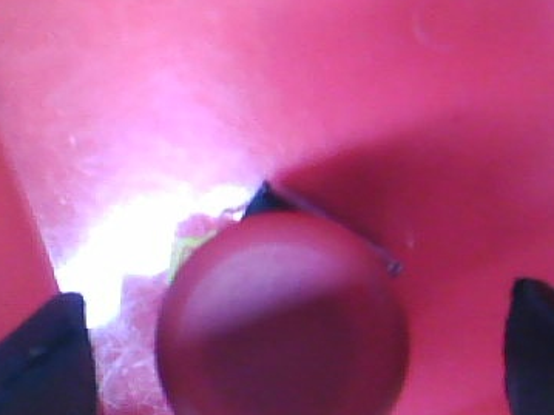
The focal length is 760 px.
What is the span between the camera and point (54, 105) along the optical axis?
192 millimetres

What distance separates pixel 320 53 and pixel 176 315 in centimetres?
9.4

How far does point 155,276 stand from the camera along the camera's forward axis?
7.62 inches

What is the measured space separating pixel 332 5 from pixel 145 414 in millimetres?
112

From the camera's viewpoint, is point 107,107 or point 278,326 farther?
point 107,107

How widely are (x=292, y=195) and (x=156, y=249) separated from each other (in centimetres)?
3.7

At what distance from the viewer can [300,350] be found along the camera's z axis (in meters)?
0.11

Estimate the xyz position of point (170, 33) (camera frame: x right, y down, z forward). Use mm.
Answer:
(-27, -44, 189)

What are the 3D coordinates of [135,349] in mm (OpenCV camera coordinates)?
(-35, 35, 195)

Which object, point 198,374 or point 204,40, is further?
point 204,40

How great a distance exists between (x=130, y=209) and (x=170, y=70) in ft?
0.12

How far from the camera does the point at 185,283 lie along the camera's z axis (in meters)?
0.12

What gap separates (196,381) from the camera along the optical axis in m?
0.12

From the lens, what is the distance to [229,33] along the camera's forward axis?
18.9 cm

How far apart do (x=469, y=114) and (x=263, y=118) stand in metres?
0.05

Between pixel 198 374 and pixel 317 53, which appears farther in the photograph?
pixel 317 53

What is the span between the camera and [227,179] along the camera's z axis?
191 mm

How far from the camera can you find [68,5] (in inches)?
7.47

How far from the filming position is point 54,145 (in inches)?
7.57

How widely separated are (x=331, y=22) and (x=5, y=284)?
0.10m

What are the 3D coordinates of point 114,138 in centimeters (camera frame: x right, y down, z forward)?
(-4.1, -1.8, 19.2)
